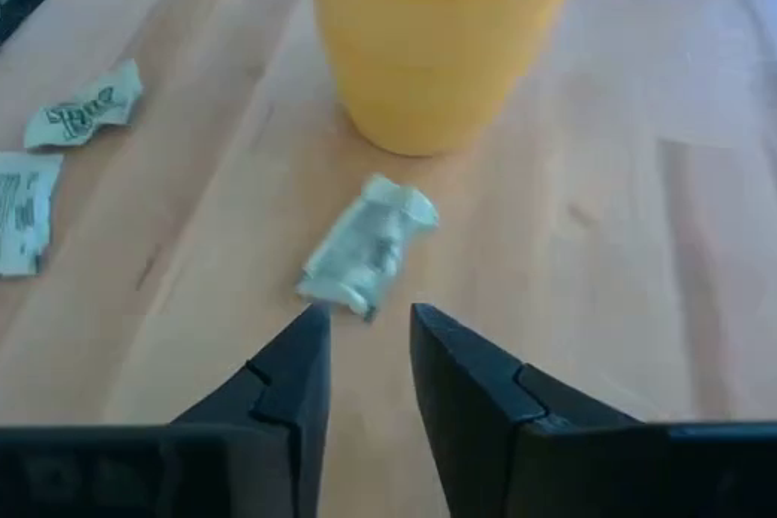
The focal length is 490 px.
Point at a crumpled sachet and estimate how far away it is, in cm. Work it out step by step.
Position in the image: (373, 251)
Endpoints: (333, 224), (399, 270)
Apparent span = √((399 - 333)² + (270 - 224)²) = 80 px
Actual span ≈ 2.9 cm
Depth = focal length · actual span / apparent span = 490 · 2.9 / 80 = 17.8 cm
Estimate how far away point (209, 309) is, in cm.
16.6
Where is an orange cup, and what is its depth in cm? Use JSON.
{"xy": [434, 50], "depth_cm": 14.6}
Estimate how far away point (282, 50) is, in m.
0.241
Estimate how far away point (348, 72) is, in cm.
17.3
